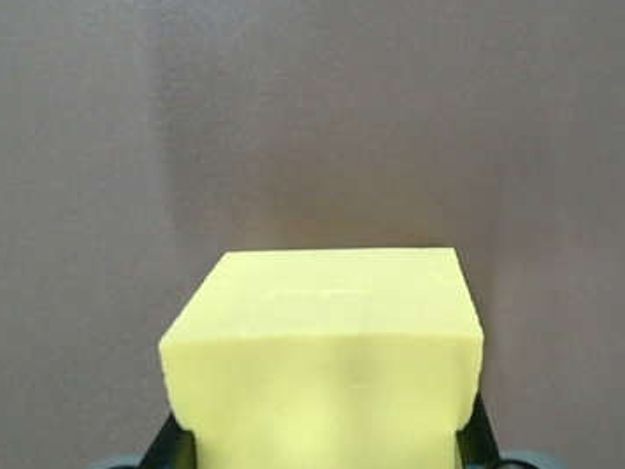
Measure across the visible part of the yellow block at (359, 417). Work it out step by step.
True size: about 5.6 cm
Edge pixels: (176, 417), (467, 417)
Size in pixels = 467 - 176 = 291 px
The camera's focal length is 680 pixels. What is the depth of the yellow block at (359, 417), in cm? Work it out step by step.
Distance = focal length * true size / size in pixels = 680 * 5.6 / 291 = 13.1 cm
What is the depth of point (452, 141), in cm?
18.4
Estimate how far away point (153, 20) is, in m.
0.178
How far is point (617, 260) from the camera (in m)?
0.190
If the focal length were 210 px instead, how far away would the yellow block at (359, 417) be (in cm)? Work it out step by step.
Distance = focal length * true size / size in pixels = 210 * 5.6 / 291 = 4.0 cm
